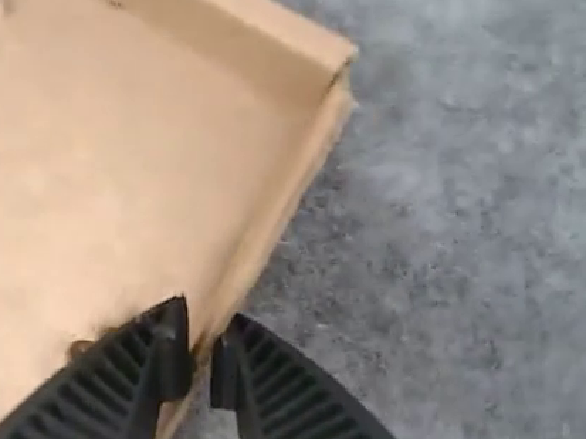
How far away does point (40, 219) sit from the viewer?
0.555 ft

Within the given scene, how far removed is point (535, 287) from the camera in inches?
7.21

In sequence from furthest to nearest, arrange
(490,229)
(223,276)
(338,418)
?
(490,229) > (223,276) > (338,418)

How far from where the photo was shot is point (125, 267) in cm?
17.0

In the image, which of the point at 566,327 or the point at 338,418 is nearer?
the point at 338,418

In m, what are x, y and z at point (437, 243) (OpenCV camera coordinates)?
(0.040, 0.007, 0.183)

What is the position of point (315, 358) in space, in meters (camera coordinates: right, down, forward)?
(0.006, 0.037, 0.173)

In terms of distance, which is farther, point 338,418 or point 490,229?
point 490,229

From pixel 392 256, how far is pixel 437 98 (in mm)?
49

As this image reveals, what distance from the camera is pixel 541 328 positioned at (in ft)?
0.595

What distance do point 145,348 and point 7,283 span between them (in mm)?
72

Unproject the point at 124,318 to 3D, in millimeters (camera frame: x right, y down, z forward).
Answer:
(-45, 26, 167)

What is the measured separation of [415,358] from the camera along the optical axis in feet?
0.579

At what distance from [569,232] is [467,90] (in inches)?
1.95

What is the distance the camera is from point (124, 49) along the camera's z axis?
178mm

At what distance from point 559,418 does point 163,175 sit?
12.5cm

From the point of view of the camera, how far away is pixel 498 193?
7.37 inches

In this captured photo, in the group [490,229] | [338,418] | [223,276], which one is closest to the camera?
[338,418]

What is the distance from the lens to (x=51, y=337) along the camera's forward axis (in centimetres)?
16.5

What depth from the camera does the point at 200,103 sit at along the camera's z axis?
17.9 cm

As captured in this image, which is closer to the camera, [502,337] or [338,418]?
[338,418]

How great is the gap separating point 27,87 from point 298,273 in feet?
0.300

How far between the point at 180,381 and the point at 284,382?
0.073 feet
